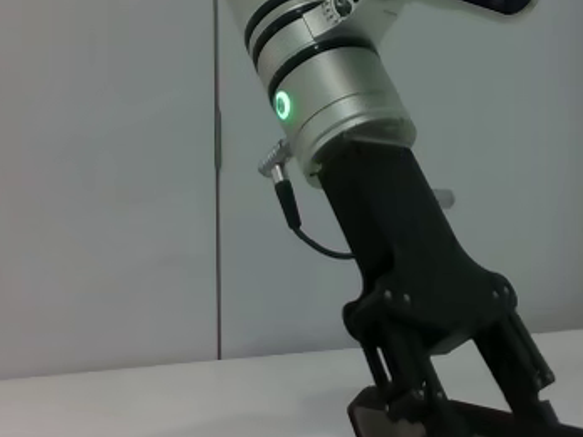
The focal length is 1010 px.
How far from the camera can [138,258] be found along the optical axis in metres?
0.785

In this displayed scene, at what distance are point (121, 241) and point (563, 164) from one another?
0.399 m

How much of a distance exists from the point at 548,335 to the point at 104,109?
0.433 meters

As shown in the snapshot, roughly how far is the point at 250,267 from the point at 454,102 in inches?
8.77

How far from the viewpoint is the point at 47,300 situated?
77.0cm

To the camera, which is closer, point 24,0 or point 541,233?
point 24,0

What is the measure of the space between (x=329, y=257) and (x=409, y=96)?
0.150m

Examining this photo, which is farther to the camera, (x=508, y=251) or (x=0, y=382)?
(x=508, y=251)

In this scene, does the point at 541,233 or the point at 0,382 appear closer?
the point at 0,382

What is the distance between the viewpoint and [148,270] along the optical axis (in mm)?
790

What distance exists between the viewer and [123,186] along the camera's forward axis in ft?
2.534

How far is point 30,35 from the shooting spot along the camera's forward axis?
2.407 feet

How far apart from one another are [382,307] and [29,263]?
0.441 meters

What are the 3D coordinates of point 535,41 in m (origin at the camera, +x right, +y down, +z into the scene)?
(0.213, -0.155, 0.869)

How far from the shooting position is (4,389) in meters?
0.737

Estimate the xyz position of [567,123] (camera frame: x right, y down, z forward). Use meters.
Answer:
(0.247, -0.086, 0.896)

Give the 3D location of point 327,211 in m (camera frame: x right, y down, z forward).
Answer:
(0.029, -0.005, 0.832)

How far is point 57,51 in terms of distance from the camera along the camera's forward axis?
741 mm

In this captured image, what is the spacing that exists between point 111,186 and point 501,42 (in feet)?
1.152

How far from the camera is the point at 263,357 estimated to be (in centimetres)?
82.2

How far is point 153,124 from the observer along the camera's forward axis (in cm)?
77.1
